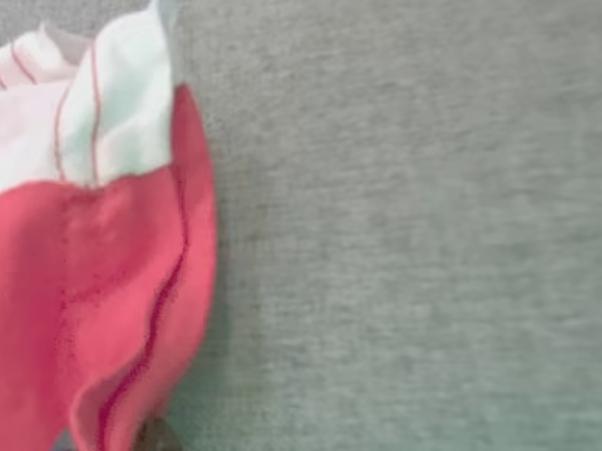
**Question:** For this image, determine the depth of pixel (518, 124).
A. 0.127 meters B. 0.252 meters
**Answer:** A. 0.127 meters

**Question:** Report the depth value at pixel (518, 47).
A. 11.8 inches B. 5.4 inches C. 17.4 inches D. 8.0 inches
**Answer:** B. 5.4 inches

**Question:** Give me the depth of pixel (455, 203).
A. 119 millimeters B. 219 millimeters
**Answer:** A. 119 millimeters

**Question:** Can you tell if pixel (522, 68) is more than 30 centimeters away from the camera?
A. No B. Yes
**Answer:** A. No

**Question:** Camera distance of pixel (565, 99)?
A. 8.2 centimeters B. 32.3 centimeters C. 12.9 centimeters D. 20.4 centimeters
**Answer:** C. 12.9 centimeters

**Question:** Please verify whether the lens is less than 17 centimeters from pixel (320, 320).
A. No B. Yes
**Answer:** B. Yes

